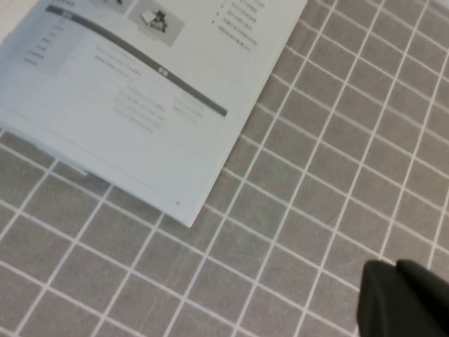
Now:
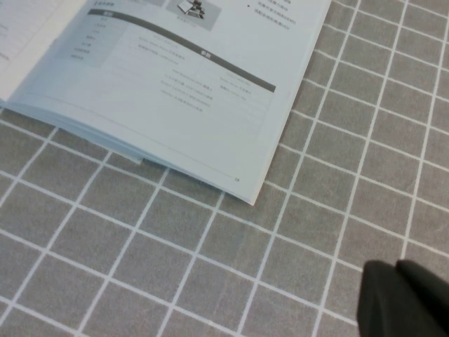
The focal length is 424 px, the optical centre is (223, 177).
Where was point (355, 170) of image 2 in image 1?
[288, 201]
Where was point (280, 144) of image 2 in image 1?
[224, 168]
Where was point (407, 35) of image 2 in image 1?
[362, 67]
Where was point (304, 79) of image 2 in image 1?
[257, 104]
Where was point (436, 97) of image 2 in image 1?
[375, 136]
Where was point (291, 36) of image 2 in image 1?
[251, 58]
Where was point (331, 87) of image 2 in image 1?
[280, 115]
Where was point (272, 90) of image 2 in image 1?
[224, 115]
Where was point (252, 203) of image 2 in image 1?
[189, 225]
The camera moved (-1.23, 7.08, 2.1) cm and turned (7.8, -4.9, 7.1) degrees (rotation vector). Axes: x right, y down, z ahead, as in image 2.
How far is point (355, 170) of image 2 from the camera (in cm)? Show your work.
Same point in image 1: (288, 201)
Lens distortion: small
Corrected for the turn = (288, 201) rotated by (-7.8, 4.9, -7.1) degrees = (333, 250)
Disparity in y = 250 - 170 = 80 px
Pixels from centre = 250 - 177 = 73 px
Depth = (focal length * move down - pixels from centre * move ahead) / disparity = (424 * 7.08 - 73 * 2.1) / 80 = (3001.92 - 153.3) / 80 = 2848.62 / 80 = 35.6 cm
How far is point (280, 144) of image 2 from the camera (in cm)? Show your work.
Same point in image 1: (224, 168)
Lens distortion: small
Corrected for the turn = (224, 168) rotated by (-7.8, 4.9, -7.1) degrees = (263, 224)
Disparity in y = 224 - 144 = 80 px
Pixels from centre = 224 - 177 = 47 px
Depth = (focal length * move down - pixels from centre * move ahead) / disparity = (424 * 7.08 - 47 * 2.1) / 80 = (3001.92 - 98.7) / 80 = 2903.22 / 80 = 36.3 cm
